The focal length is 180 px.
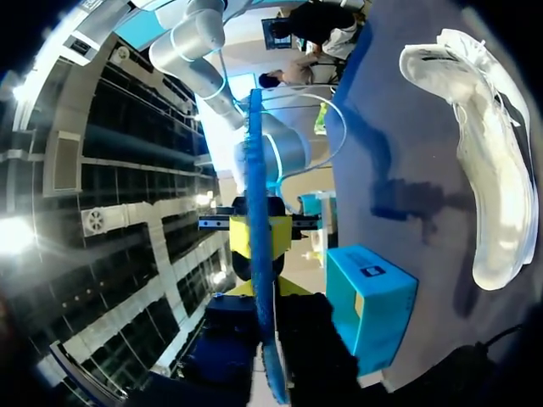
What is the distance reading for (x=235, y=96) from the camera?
1583mm

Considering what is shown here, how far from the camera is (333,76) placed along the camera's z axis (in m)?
1.553

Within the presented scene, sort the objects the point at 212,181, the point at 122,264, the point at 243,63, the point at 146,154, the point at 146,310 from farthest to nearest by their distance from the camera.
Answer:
the point at 212,181, the point at 146,154, the point at 146,310, the point at 122,264, the point at 243,63

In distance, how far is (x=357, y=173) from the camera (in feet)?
1.927

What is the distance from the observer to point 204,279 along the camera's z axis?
559.6 centimetres

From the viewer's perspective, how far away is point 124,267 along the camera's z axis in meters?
2.756

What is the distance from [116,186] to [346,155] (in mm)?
4218

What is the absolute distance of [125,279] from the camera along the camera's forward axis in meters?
2.713

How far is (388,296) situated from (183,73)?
699 mm

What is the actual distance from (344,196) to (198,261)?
5745 millimetres

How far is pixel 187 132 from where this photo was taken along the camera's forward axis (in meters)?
5.203

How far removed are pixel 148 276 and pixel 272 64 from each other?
16.295 ft

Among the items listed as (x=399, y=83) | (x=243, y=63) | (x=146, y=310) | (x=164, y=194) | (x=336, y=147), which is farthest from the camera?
(x=164, y=194)

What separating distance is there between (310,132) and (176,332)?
5684mm

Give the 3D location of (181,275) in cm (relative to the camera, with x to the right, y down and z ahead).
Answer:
(-259.9, 199.5, 457.6)

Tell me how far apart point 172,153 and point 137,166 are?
1.424m

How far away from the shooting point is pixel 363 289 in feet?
0.980

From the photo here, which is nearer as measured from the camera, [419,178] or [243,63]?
[419,178]

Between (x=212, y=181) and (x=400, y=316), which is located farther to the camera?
(x=212, y=181)

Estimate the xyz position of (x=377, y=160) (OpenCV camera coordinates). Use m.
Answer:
(0.302, -0.132, 0.431)

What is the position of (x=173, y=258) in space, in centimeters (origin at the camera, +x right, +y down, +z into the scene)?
(-270.4, 141.8, 436.8)

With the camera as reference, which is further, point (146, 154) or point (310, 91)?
point (146, 154)

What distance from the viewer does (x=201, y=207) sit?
594.8cm
